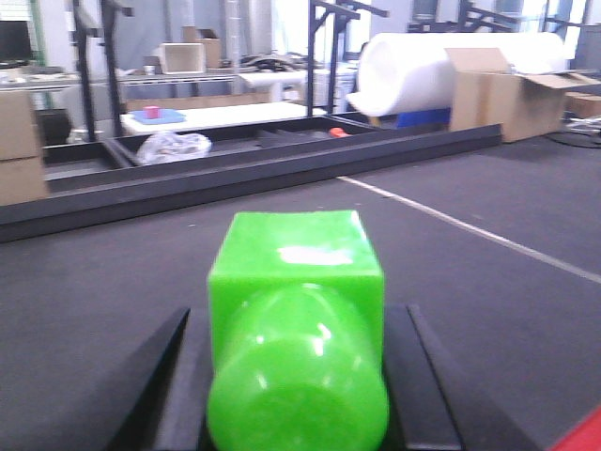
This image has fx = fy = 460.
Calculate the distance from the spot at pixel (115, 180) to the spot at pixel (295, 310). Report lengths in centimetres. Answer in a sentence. The vector from the spot at pixel (115, 180) to the spot at pixel (295, 310) has a length of 117.6 cm.
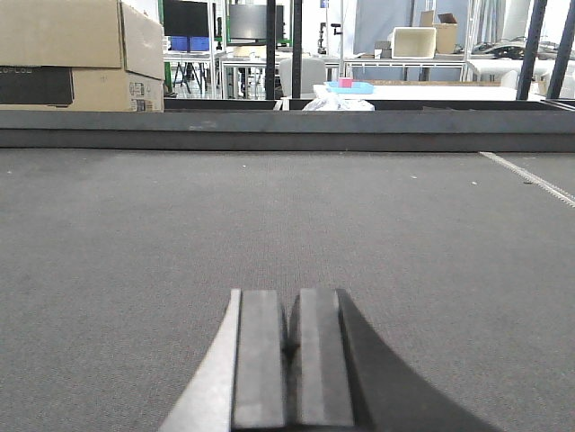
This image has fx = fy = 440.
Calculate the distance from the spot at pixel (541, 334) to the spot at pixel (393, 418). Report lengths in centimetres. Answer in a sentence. The vector from the spot at pixel (541, 334) to the spot at pixel (393, 418) has a length of 35.3 cm.
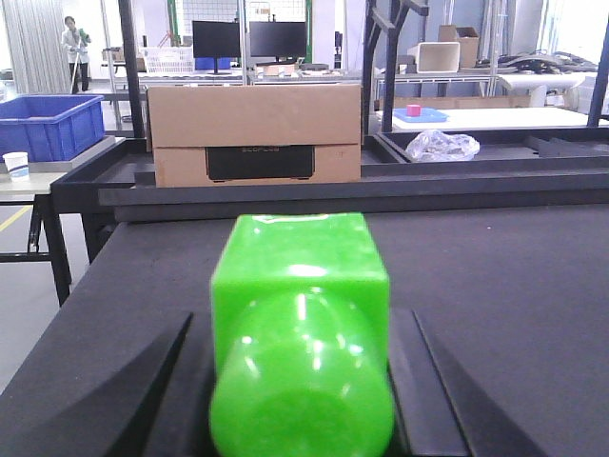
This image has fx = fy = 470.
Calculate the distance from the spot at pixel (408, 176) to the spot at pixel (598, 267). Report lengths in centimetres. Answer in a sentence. The vector from the spot at pixel (408, 176) to the spot at pixel (598, 267) has a length of 51.3 cm.
